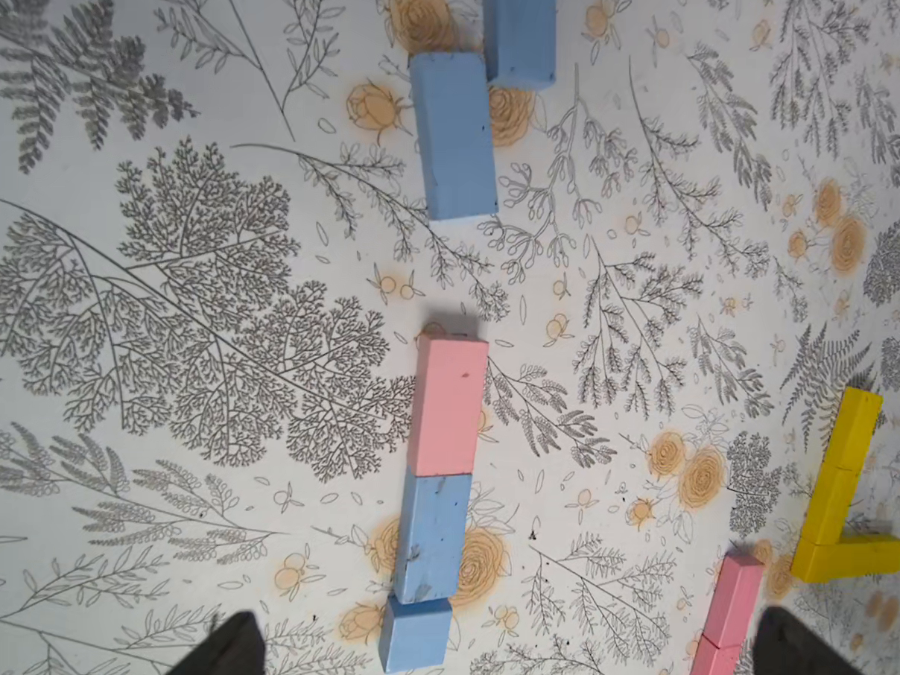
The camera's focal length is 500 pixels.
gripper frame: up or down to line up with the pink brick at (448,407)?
down

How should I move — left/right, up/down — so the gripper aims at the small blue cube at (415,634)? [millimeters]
left 42; down 136

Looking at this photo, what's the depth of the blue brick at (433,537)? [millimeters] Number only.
237

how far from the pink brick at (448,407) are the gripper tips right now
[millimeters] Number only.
137

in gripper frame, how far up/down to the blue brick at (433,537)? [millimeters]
down 94

